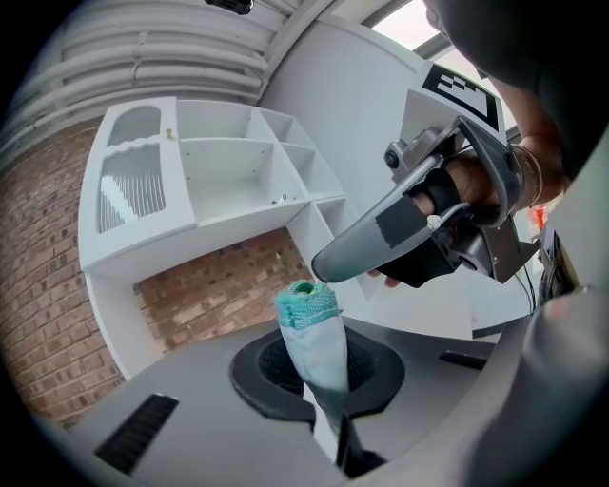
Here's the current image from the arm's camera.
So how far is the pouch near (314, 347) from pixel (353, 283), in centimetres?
Approx. 53.6 centimetres
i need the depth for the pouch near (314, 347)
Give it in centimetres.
Approx. 6.7 centimetres
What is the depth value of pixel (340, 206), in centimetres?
Approx. 78.0 centimetres
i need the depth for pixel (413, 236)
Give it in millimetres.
Approx. 65 millimetres
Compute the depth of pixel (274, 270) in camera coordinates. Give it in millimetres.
Approx. 706 millimetres
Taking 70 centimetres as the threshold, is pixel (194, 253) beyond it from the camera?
No
